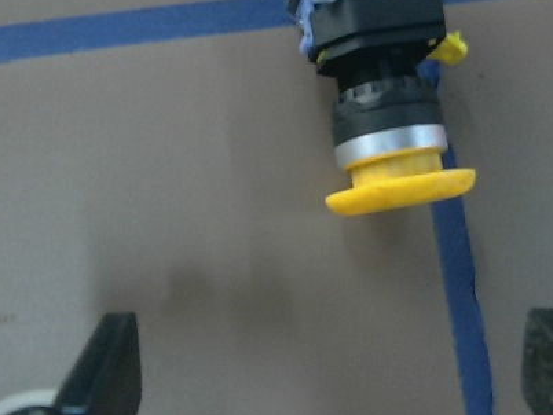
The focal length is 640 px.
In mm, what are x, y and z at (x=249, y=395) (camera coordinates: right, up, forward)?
(-7, -51, 179)

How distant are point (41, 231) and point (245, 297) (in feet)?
0.19

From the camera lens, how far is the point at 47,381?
17.3 cm

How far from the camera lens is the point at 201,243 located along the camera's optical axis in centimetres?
17.9

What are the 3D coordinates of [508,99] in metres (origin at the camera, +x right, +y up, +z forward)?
(0.069, 0.032, 0.191)

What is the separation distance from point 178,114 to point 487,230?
0.10m

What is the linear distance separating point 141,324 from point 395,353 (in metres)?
0.07

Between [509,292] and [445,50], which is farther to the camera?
[509,292]

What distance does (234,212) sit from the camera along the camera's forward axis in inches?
7.09

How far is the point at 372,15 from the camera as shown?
154 millimetres

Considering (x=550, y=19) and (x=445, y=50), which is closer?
(x=445, y=50)

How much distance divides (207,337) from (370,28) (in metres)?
0.09

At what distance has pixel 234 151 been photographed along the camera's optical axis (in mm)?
181

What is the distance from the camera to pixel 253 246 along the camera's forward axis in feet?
0.59

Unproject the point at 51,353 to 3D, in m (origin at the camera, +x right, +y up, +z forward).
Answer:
(-0.060, -0.039, 0.173)

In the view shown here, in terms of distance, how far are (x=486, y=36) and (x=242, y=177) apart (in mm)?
85

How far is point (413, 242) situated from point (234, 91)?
0.07 metres

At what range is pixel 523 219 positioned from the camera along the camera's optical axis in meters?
0.19

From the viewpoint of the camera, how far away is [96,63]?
0.18 m

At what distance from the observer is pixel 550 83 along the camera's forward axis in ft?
0.63
